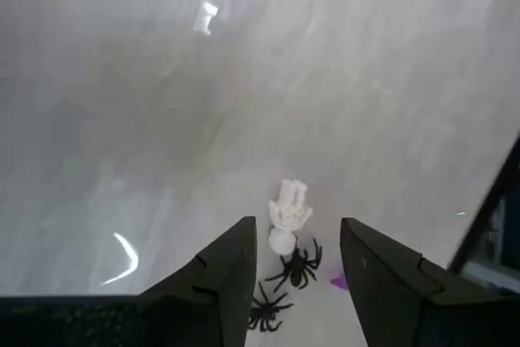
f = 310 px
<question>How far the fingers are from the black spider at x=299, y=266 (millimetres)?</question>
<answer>63 mm</answer>
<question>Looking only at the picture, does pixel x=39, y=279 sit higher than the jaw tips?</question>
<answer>no</answer>
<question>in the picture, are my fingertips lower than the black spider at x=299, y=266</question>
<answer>no</answer>
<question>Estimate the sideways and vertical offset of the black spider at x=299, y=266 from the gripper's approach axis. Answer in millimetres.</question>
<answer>right by 5 mm, down by 46 mm</answer>
